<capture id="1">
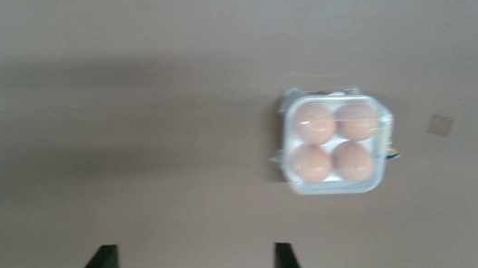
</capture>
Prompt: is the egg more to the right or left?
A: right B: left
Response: A

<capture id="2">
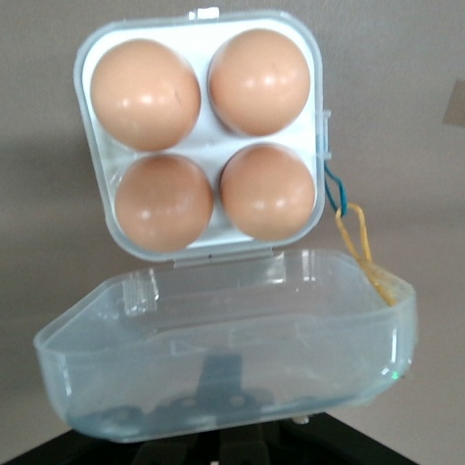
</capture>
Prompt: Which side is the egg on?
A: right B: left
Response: B

